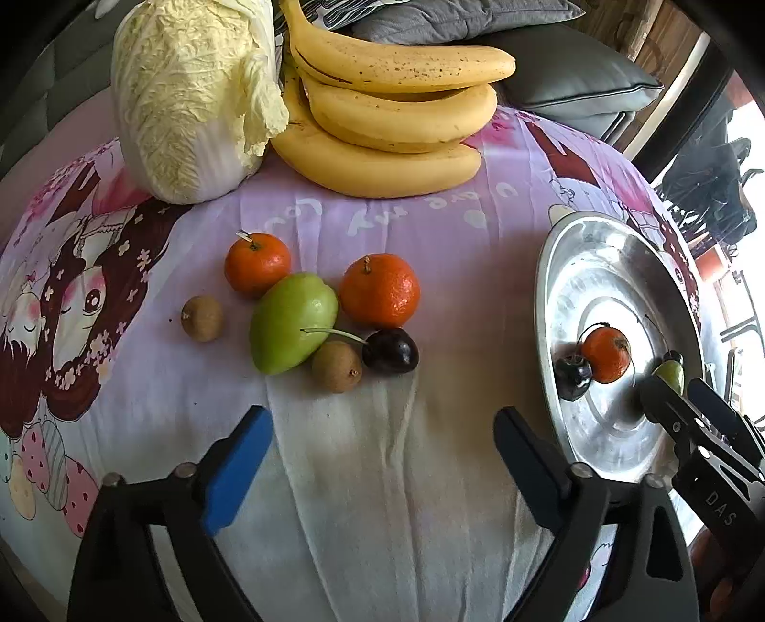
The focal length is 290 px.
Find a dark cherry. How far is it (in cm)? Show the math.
Pixel: (391, 350)
Endpoints: (362, 353), (418, 350)
Span in the image = sqrt((418 - 362)^2 + (353 - 350)^2) = 56 px
Physical span: about 2.7 cm
Distance = focal length * physical span / span in the image = 290 * 2.7 / 56 = 14.0 cm
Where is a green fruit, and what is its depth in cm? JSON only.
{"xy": [292, 321], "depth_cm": 12.7}
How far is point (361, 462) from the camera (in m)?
0.135
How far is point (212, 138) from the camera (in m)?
0.119
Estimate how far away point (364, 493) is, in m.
0.130
